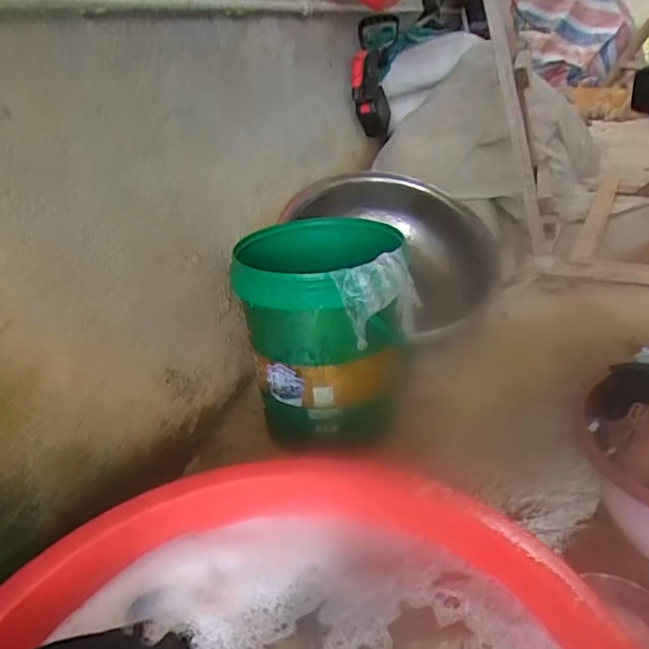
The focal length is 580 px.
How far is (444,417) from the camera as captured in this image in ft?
3.620

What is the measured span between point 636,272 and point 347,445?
41.42 inches

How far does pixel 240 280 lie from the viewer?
0.883m

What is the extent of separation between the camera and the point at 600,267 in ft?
5.384

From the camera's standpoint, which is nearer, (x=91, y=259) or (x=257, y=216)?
(x=91, y=259)

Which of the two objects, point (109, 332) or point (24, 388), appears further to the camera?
point (109, 332)

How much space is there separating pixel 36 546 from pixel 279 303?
0.454 metres

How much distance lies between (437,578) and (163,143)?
2.469 feet

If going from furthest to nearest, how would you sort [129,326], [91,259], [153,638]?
[129,326] > [91,259] > [153,638]

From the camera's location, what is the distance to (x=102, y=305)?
2.750 ft

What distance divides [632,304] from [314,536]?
1.116 meters

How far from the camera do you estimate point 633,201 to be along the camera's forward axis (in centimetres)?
232.6

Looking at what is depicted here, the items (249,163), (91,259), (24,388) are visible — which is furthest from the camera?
(249,163)

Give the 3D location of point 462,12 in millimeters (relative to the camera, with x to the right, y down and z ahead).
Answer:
(522, -1176, 2186)

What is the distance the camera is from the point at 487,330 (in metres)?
1.408

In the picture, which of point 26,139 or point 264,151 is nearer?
point 26,139

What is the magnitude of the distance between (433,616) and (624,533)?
383mm

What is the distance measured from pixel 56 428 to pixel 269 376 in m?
0.352

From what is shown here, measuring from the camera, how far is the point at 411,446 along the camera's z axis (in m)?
1.097

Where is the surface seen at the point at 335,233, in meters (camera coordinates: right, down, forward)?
(0.021, -0.173, 1.098)

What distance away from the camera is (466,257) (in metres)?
1.611

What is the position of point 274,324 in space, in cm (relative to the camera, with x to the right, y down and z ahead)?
(-8.0, -0.1, 91.8)

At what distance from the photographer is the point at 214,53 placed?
1.017 metres
